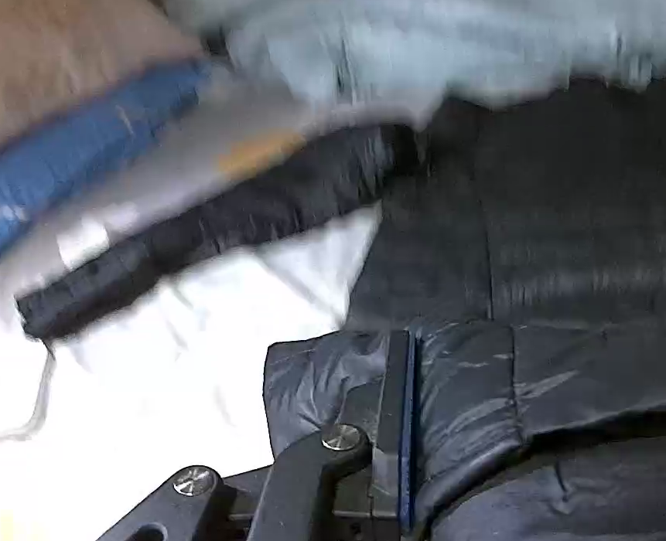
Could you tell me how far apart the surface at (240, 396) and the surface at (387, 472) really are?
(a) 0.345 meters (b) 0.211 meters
(b) 0.211 meters
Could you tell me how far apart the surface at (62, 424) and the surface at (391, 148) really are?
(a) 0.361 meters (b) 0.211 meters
(a) 0.361 meters
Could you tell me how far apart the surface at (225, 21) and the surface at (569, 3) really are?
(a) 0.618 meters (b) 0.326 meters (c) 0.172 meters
(a) 0.618 meters
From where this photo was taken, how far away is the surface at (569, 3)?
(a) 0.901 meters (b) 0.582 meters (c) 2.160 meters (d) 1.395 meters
(b) 0.582 meters
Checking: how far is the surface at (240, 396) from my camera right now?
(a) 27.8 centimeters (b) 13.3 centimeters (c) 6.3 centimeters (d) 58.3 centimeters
(a) 27.8 centimeters
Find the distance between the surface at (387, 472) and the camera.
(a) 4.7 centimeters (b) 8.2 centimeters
(b) 8.2 centimeters
